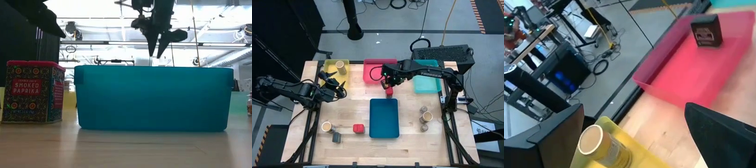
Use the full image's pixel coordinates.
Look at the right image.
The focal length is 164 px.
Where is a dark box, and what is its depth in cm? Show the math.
Pixel: (705, 30)
Edges: (703, 16), (709, 47)
Size in the image = √((709 − 703)² + (47 − 16)²) = 32 px
Actual size ≈ 8.3 cm
Distance from the camera = focal length × actual size / size in the image = 164 × 8.3 / 32 = 42.5 cm
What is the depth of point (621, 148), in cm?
32.8
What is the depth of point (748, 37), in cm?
35.5
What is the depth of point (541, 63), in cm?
227.6
